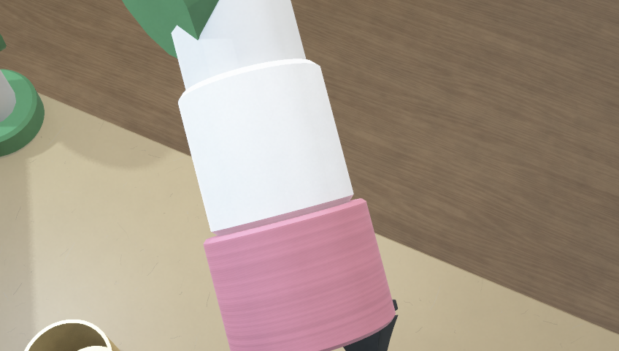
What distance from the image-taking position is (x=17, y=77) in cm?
77.7

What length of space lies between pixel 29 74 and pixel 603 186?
1349mm

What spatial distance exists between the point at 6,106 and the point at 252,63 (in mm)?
541

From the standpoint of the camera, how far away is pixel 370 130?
60.02 inches

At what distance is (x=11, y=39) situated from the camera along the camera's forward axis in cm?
161.6

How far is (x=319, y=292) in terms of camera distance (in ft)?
0.943

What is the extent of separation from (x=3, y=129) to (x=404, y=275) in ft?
1.557

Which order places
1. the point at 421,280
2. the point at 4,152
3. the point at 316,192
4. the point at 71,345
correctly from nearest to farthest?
the point at 316,192, the point at 71,345, the point at 421,280, the point at 4,152

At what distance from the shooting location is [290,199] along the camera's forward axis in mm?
294

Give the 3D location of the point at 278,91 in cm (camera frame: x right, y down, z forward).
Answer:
(-1.4, -3.8, 29.7)

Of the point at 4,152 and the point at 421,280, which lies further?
the point at 4,152

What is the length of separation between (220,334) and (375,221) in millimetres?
778

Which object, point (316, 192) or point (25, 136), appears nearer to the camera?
point (316, 192)

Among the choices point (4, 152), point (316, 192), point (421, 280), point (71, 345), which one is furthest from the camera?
point (4, 152)

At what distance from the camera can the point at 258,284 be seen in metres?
0.290

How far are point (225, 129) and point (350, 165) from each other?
119.0cm

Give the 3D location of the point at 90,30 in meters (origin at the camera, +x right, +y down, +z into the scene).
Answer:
(-0.543, -0.359, 1.638)

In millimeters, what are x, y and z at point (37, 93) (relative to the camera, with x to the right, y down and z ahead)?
(-322, -96, 783)

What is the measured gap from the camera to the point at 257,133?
11.57 inches

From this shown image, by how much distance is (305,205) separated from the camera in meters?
0.295

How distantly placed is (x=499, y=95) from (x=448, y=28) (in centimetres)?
22.6

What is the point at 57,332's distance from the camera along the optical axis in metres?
0.601

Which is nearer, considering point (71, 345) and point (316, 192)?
point (316, 192)
